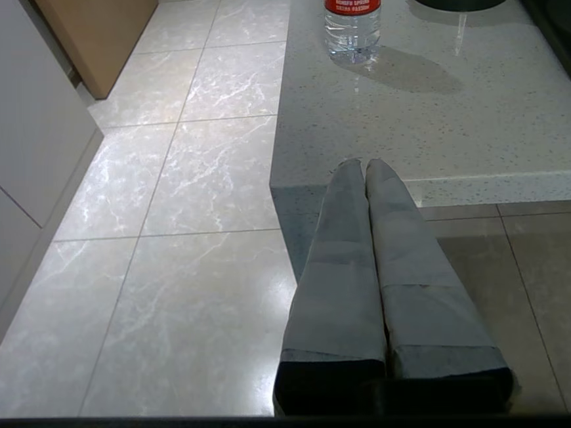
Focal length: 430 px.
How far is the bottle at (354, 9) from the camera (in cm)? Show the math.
Actual size ≈ 5.8 cm
Edges: (325, 9), (380, 9)
Size in pixels = 380 - 325 = 55 px
Depth = focal length · actual size / size in pixels = 430 · 5.8 / 55 = 45.3 cm
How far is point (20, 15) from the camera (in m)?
1.370
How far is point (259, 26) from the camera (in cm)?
235.1
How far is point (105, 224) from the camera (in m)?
1.496
